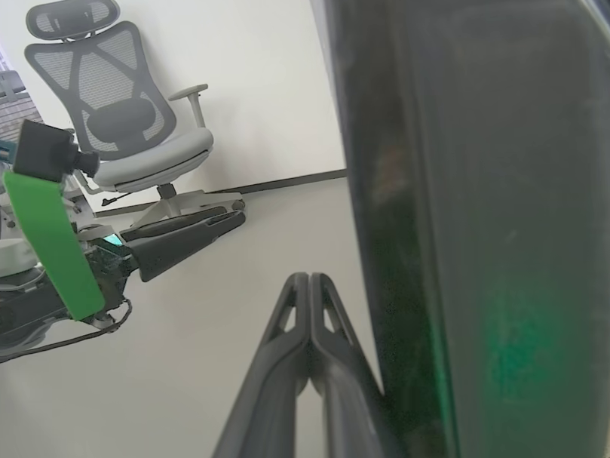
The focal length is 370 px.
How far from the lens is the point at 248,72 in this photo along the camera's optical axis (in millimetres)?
1684

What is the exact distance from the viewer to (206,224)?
0.278 m

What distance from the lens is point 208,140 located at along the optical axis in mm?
1568

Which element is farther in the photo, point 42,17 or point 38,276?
point 42,17

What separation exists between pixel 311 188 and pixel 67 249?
5.810ft

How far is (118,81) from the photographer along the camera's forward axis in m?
1.699

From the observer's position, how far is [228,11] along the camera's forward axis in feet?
5.150

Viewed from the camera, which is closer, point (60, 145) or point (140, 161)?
point (60, 145)

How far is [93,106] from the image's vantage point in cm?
165.9

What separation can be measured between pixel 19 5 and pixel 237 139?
127.6cm

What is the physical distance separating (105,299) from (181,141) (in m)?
1.423

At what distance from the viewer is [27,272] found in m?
0.230

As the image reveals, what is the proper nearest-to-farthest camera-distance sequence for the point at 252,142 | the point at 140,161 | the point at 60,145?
the point at 60,145 → the point at 140,161 → the point at 252,142

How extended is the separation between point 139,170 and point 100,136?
0.441m

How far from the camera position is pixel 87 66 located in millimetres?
1636

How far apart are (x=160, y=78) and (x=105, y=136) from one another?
38.4 cm

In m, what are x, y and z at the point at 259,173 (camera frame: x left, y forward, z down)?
(0.239, 1.965, -0.291)

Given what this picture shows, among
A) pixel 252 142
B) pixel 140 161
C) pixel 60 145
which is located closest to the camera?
pixel 60 145

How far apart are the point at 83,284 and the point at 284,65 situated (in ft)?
5.204

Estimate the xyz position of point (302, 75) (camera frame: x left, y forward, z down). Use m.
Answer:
(0.011, 1.632, -0.659)

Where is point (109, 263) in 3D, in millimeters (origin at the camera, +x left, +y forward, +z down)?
(126, 235, 23)

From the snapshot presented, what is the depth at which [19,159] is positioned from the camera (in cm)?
21.1
